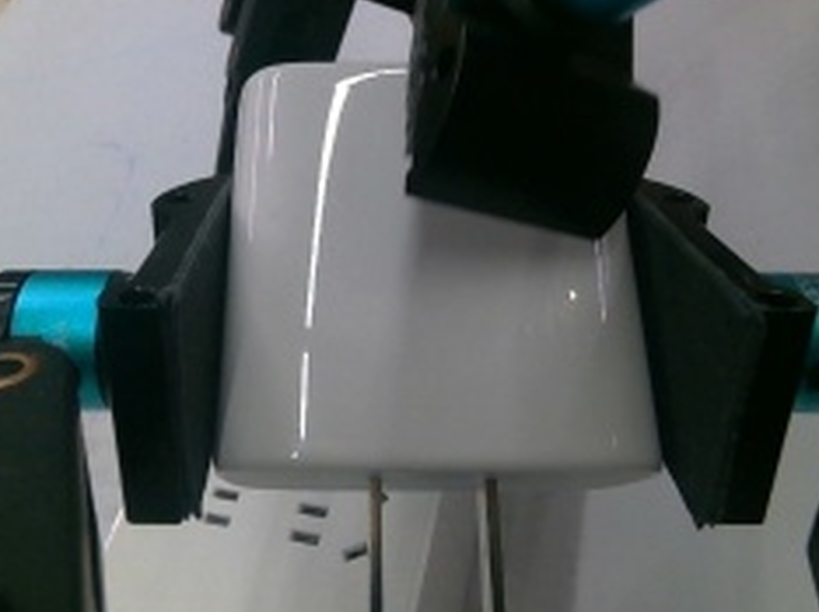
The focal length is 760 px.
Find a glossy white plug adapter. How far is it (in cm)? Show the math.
Pixel: (439, 358)
Edge pixels: (232, 276), (631, 276)
Size in the image = 631 - 232 = 399 px
True size ≈ 4.4 cm
Depth = focal length * true size / size in the image = 760 * 4.4 / 399 = 8.4 cm
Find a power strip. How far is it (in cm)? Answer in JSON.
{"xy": [243, 578], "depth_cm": 17.6}
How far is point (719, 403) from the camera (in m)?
0.071
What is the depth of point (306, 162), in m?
0.087
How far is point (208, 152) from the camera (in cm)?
34.2
